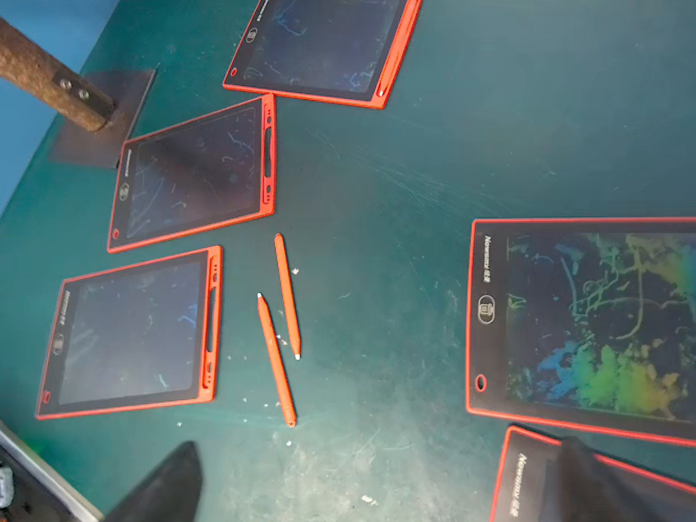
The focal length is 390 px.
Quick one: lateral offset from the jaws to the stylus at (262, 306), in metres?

left 0.106 metres

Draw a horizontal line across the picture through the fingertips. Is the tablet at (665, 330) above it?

yes

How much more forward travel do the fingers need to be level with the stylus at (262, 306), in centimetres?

24.7 centimetres

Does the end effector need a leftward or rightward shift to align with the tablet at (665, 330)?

right

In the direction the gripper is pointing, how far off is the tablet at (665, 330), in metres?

0.159 metres

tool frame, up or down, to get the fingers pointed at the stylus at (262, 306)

down

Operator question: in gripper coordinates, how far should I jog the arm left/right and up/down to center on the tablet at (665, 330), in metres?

right 0.208 metres and down 0.084 metres

